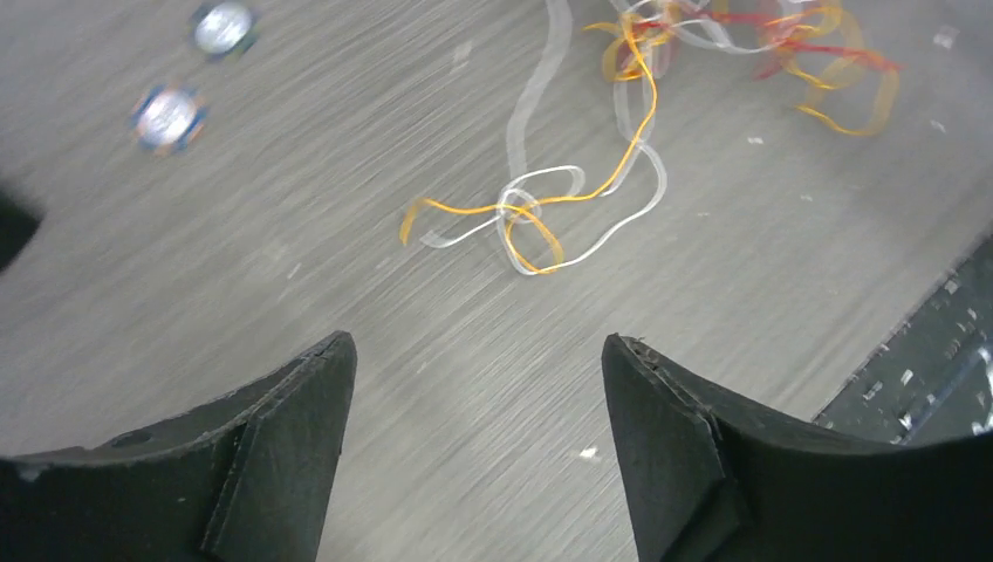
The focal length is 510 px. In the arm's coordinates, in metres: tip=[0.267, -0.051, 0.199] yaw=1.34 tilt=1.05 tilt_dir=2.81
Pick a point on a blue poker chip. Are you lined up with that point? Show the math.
Blue poker chip: at (170, 110)
Going straight down, the gripper lands at: (441, 356)
Error right in the image: about -0.176 m
Error up in the image: about 0.156 m
Image right, in the arm's axes = (cos(yaw), sin(yaw)) = (cos(1.34), sin(1.34)) = (0.229, 0.973)
Image up, in the arm's axes = (-sin(yaw), cos(yaw)) = (-0.973, 0.229)
Move = error right * image right + error up * image up = -0.176 * (0.229, 0.973) + 0.156 * (-0.973, 0.229) = (-0.192, -0.136) m
Goal = tip + move = (0.267, -0.051) + (-0.192, -0.136) = (0.075, -0.187) m
Distance to move = sqrt((-0.192)^2 + (-0.136)^2) = 0.235 m
Lined up (within 0.02 m)? 0.235 >= 0.02, so no
